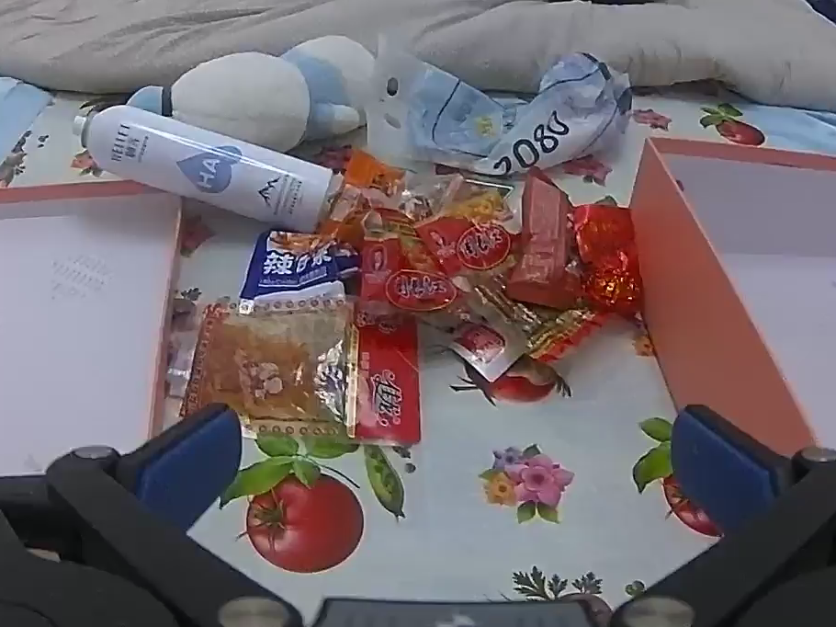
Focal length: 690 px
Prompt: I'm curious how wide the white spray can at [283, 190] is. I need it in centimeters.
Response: ~5.6 cm

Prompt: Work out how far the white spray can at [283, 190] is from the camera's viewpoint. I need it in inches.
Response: ~21.5 in

